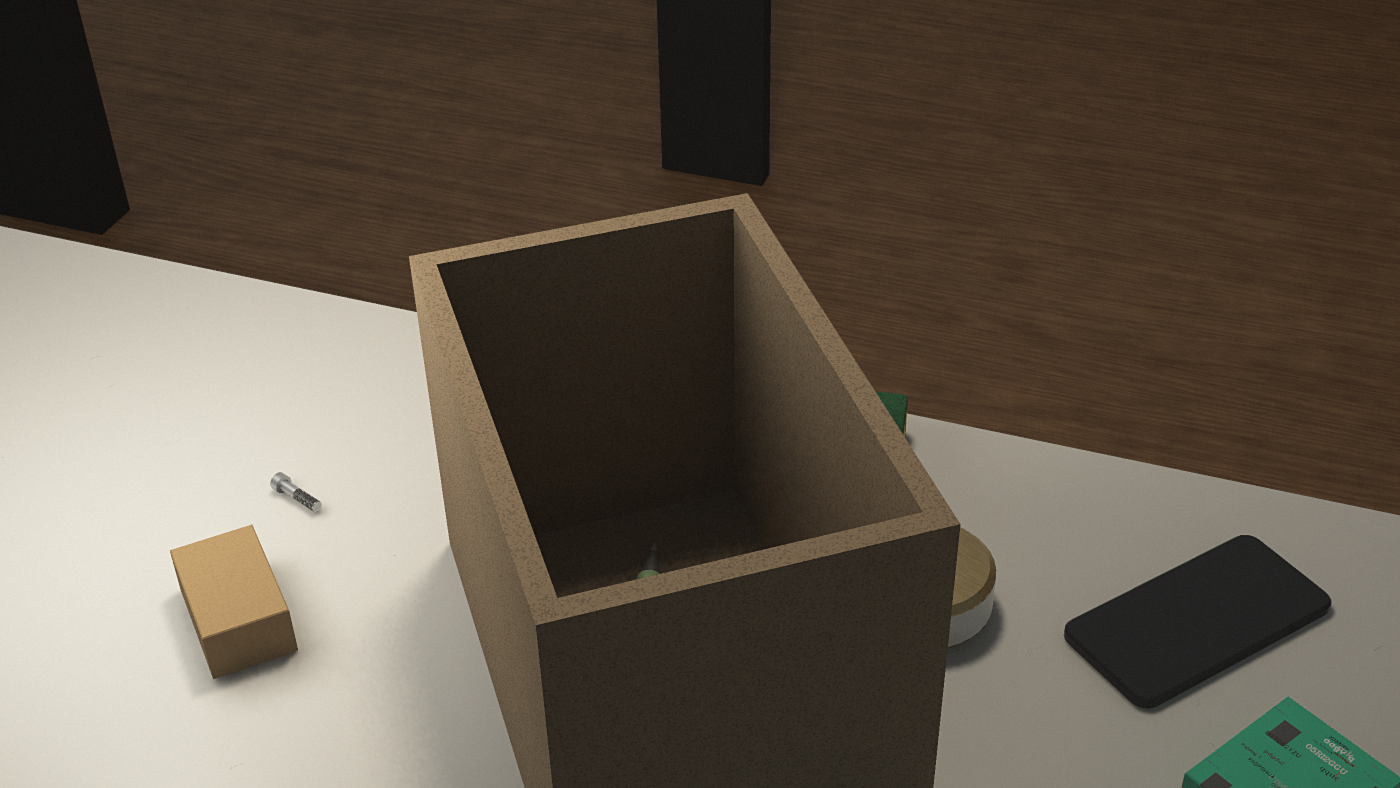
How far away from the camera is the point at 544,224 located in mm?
2942

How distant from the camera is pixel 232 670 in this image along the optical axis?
104.3 centimetres

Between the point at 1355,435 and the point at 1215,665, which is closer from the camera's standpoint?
the point at 1215,665

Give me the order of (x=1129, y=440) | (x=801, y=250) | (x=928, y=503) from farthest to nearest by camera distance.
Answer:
(x=801, y=250) > (x=1129, y=440) > (x=928, y=503)

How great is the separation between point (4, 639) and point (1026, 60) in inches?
103.58

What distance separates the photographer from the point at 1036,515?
114.1 cm

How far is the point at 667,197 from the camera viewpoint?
3.001 metres

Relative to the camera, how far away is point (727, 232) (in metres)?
1.034

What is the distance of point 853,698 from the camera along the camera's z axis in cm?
86.6

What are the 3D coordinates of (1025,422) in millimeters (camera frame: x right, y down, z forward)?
(462, 40, 2521)

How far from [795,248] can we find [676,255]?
1856 millimetres

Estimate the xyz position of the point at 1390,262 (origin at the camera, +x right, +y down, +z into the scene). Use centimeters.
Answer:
(109.6, -20.9, 281.7)

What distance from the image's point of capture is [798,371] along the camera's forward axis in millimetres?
967

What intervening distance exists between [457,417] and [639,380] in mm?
190

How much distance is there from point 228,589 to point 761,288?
1.189 ft

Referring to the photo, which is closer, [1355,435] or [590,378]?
[590,378]

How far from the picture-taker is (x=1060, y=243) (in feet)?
9.428
